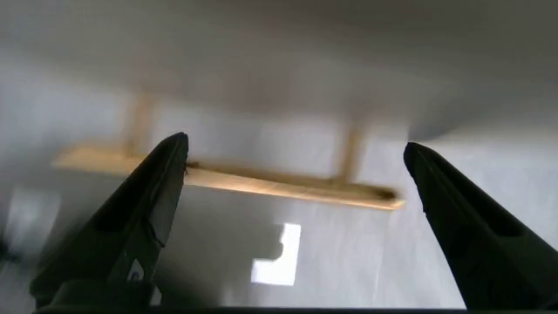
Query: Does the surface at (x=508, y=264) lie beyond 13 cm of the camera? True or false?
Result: false
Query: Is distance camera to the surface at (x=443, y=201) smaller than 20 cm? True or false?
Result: true
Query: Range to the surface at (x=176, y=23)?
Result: 16.8 cm
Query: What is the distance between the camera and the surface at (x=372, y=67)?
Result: 18.1 cm
